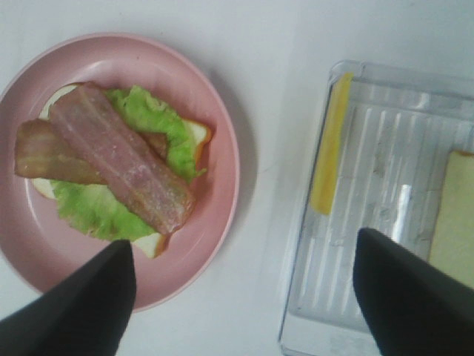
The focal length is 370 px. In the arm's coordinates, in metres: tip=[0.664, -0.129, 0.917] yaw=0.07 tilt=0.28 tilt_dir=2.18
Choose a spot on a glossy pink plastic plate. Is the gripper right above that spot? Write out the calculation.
Glossy pink plastic plate: pixel (41, 248)
Where the gripper would land: (264, 177)
Error right in the image ≈ -0.180 m
Error up in the image ≈ -0.061 m
Image right, in the arm's axes = (cos(yaw), sin(yaw)) = (cos(0.07), sin(0.07)) = (0.998, 0.070)
Image up, in the arm's axes = (-sin(yaw), cos(yaw)) = (-0.070, 0.998)
Move = error right · image right + error up · image up = -0.180 · (0.998, 0.070) + (-0.061) · (-0.070, 0.998) = (-0.175, -0.073) m
New position = tip + move = (0.664, -0.129) + (-0.175, -0.073) = (0.489, -0.202) m
Distance to move = √((-0.175)² + (-0.073)²) = 0.190 m
Lined up (within 0.02 m)? 0.190 ≥ 0.02, so no
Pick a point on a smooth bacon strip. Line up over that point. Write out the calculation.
Smooth bacon strip: pixel (138, 178)
Where the gripper would land: (264, 177)
Error right in the image ≈ -0.090 m
Error up in the image ≈ 0.002 m
Image right, in the arm's axes = (cos(yaw), sin(yaw)) = (cos(0.07), sin(0.07)) = (0.998, 0.070)
Image up, in the arm's axes = (-sin(yaw), cos(yaw)) = (-0.070, 0.998)
Move = error right · image right + error up · image up = -0.090 · (0.998, 0.070) + 0.002 · (-0.070, 0.998) = (-0.090, -0.004) m
New position = tip + move = (0.664, -0.129) + (-0.090, -0.004) = (0.574, -0.133) m
Distance to move = √((-0.090)² + (-0.004)²) = 0.090 m
Lined up to begin with (within 0.02 m)? 0.090 ≥ 0.02, so no
